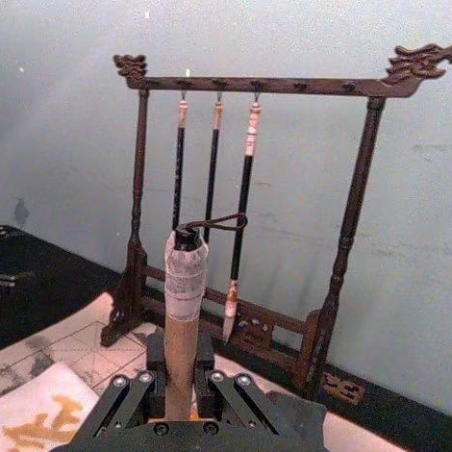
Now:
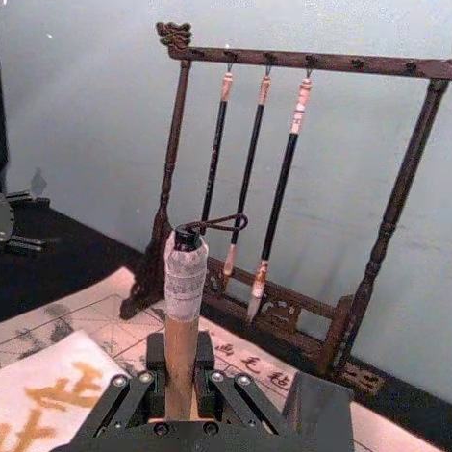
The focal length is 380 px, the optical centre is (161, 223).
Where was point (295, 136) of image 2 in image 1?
[250, 158]
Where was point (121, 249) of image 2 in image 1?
[102, 275]
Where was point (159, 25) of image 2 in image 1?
[116, 57]
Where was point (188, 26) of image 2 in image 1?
[142, 57]
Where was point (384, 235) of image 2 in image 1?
[343, 249]
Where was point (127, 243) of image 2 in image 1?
[109, 267]
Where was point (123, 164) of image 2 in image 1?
[99, 191]
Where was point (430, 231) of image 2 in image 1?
[392, 238]
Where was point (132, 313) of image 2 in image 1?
[113, 339]
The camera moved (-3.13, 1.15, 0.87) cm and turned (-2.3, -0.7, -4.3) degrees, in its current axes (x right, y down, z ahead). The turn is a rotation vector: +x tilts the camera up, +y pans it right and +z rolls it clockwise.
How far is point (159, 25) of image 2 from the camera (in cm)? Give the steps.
In image 1: (116, 57)
Lens distortion: small
Corrected for the turn = (116, 57) rotated by (2.3, 0.7, 4.3) degrees = (133, 36)
Disparity in x = 133 - 159 = -26 px
Pixels from centre = 133 - 161 = -28 px
Depth = (focal length * move right - pixels from centre * move ahead) / disparity = (380 * (-3.13) - (-28) * 0.87) / (-26) = (-1189.4 - (-24.36)) / (-26) = -1165.04 / (-26) = 44.8 cm
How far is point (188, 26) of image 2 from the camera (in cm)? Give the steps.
In image 1: (142, 57)
Lens distortion: small
Corrected for the turn = (142, 57) rotated by (2.3, 0.7, 4.3) degrees = (160, 38)
Disparity in x = 160 - 188 = -28 px
Pixels from centre = 160 - 161 = -1 px
Depth = (focal length * move right - pixels from centre * move ahead) / disparity = (380 * (-3.13) - (-1) * 0.87) / (-28) = (-1189.4 - (-0.87)) / (-28) = -1188.53 / (-28) = 42.4 cm
